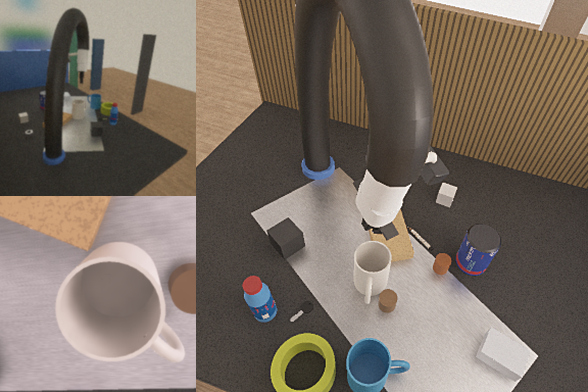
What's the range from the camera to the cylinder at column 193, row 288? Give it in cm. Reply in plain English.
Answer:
It's roughly 29.4 centimeters from the lens.
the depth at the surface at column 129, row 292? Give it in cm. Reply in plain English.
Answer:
Roughly 33.0 centimeters.
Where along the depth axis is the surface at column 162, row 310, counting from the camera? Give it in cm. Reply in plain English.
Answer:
I'd say 23.1 centimeters.
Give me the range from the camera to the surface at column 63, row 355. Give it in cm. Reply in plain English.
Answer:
Looks like 35.8 centimeters.
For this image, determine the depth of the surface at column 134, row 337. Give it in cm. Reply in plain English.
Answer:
Estimated at 26.9 centimeters.
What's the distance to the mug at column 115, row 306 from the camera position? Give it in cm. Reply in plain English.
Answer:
Somewhere near 33.5 centimeters.
